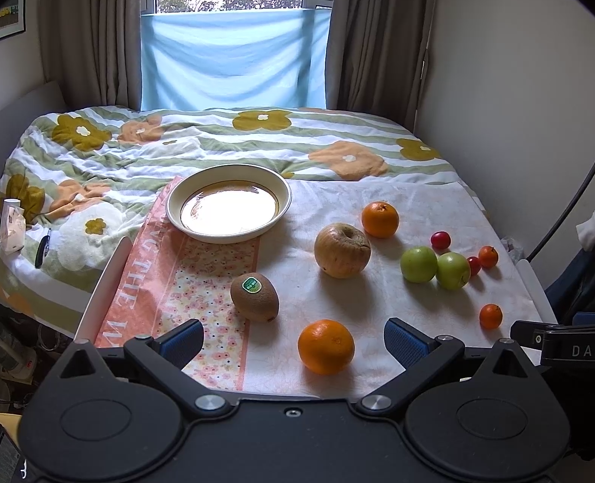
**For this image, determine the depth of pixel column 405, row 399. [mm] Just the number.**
60

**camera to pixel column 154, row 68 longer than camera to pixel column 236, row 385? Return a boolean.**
true

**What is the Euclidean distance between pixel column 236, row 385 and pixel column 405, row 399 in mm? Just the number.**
237

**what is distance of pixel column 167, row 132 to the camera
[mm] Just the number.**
1092

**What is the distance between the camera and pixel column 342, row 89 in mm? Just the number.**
1487

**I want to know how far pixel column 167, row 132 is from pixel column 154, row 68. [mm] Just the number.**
673

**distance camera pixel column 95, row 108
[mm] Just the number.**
1133

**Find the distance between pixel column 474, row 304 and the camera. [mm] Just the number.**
349

